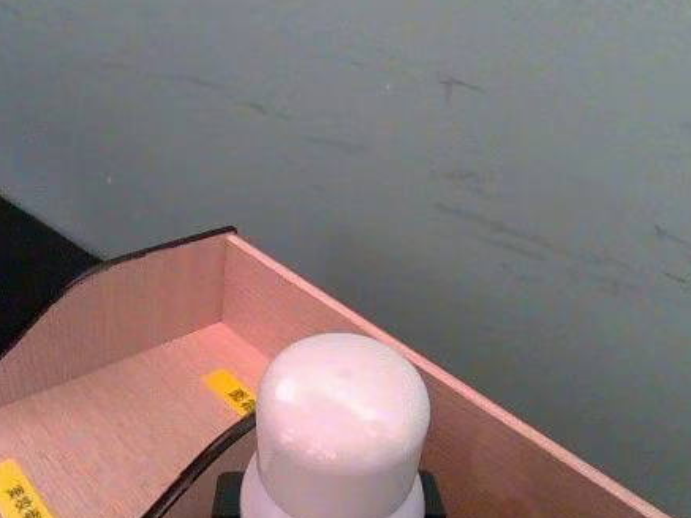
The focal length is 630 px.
How far from pixel x=486, y=153 is pixel x=244, y=364 in inches? Answer in a sentence.
As the crow flies, pixel x=244, y=364 to pixel x=486, y=153 is 6.1 inches.
How far from pixel x=661, y=149 is pixel x=2, y=79 in inches? Answer in a sentence.
As the crow flies, pixel x=2, y=79 to pixel x=661, y=149 is 20.9 inches.
How far from pixel x=109, y=180 is pixel x=203, y=517 in inches? Answer in a sentence.
As the crow flies, pixel x=203, y=517 to pixel x=109, y=180 is 14.0 inches.
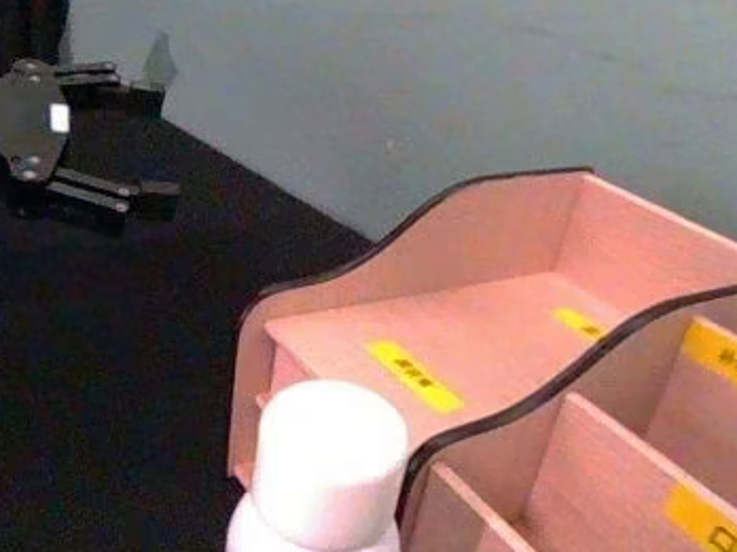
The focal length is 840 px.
How far from pixel x=318, y=244 is pixel x=60, y=13 in inches? Answer in a sentence.
As the crow flies, pixel x=60, y=13 to pixel x=318, y=244 is 21.8 inches.
How far from pixel x=454, y=176 is pixel x=710, y=66 in inches? Answer in a sentence.
As the crow flies, pixel x=710, y=66 to pixel x=454, y=176 is 7.3 inches.
How far from pixel x=92, y=43 is pixel x=128, y=299 in inches? Answer in a sentence.
As the crow flies, pixel x=128, y=299 to pixel x=92, y=43 is 21.7 inches.
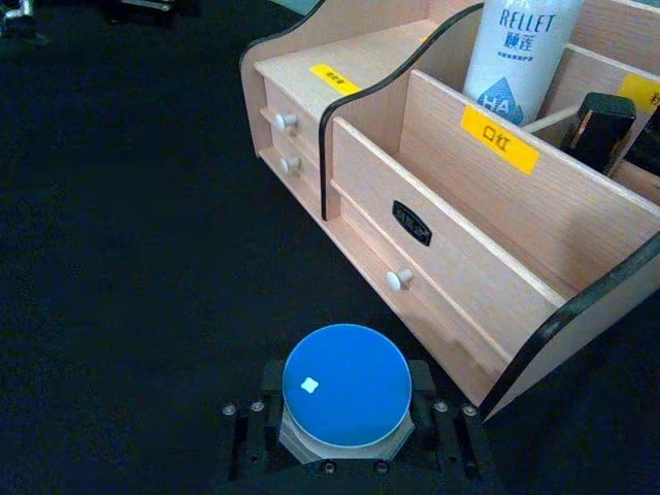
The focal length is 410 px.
How far from pixel x=491, y=260 is pixel x=520, y=73 in inches? Answer in a sentence.
As the crow flies, pixel x=520, y=73 to pixel x=491, y=260 is 4.1 inches.
How far from pixel x=156, y=305 is pixel x=631, y=239 in inches? Answer in a sentence.
As the crow flies, pixel x=631, y=239 to pixel x=156, y=305 is 10.2 inches.
How far from pixel x=58, y=95 is pixel x=579, y=57 in inches? Answer in a sentence.
As the crow flies, pixel x=579, y=57 to pixel x=58, y=95 is 19.4 inches.
